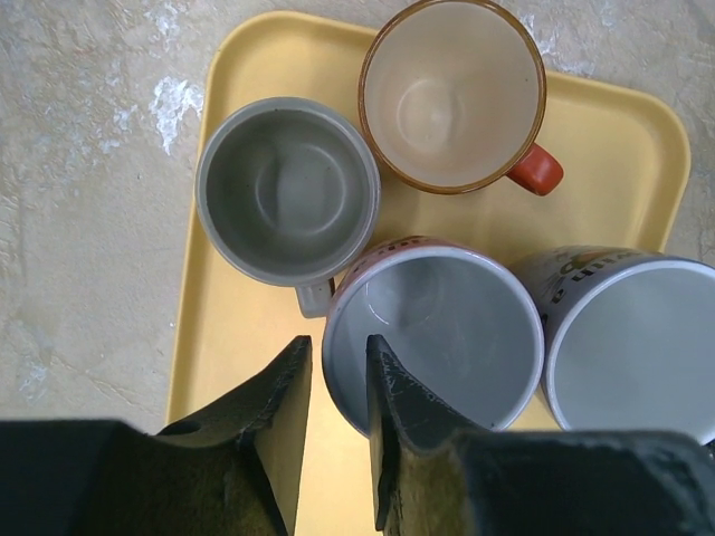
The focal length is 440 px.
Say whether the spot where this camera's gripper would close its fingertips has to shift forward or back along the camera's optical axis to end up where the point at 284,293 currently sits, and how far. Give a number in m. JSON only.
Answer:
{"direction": "forward", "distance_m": 0.068}

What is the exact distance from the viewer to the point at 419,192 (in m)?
0.208

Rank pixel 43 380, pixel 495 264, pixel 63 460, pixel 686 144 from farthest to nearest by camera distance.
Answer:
pixel 43 380 → pixel 686 144 → pixel 495 264 → pixel 63 460

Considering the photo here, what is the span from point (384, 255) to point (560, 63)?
14.4cm

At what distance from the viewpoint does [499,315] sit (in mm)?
144

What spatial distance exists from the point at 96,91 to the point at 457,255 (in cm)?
18.4

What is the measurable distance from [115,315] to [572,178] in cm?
23.7

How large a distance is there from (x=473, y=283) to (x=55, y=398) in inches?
8.83

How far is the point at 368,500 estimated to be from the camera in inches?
9.54

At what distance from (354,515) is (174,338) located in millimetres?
140

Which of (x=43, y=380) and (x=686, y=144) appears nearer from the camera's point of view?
(x=686, y=144)

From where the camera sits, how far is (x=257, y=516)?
0.065 m

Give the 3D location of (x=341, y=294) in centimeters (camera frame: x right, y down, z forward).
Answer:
(-0.6, 0.7, 12.7)

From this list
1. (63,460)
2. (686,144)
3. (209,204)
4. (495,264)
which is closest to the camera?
(63,460)

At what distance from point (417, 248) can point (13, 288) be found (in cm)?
21.2

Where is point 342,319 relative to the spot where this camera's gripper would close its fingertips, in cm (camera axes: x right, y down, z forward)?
(0.2, -1.0, -1.0)

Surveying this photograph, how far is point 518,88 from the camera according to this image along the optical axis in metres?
0.154

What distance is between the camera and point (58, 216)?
0.685 ft

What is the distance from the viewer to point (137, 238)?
0.212 metres

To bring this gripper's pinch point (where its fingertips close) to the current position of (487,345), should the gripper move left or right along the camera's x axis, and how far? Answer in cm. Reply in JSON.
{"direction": "right", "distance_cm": 5.2}

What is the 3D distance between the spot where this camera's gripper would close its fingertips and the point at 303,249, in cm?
5.6

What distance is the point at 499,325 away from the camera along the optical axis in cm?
14.5

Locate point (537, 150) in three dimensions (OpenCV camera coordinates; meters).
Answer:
(0.063, -0.044, 0.157)

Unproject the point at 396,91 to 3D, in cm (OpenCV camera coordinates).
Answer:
(1.4, -7.5, 18.0)

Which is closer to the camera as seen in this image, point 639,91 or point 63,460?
point 63,460

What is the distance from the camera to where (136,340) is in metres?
0.222
